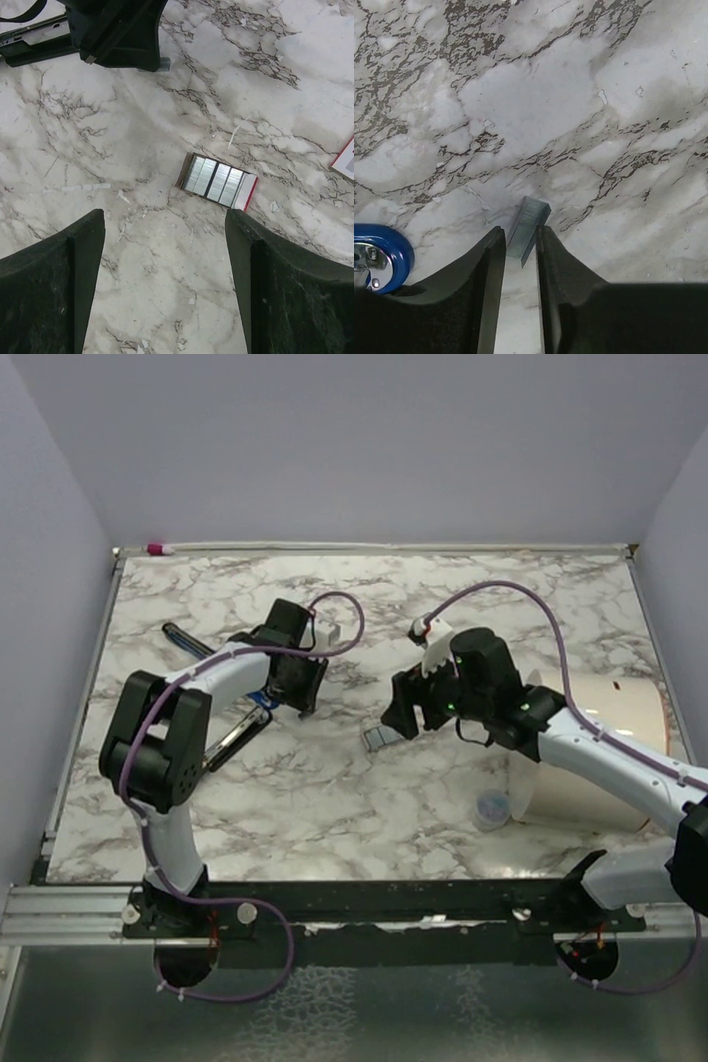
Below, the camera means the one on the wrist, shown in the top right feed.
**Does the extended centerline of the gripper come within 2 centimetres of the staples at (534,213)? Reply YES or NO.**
YES.

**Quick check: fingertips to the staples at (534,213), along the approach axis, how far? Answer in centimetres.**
1.1 centimetres.

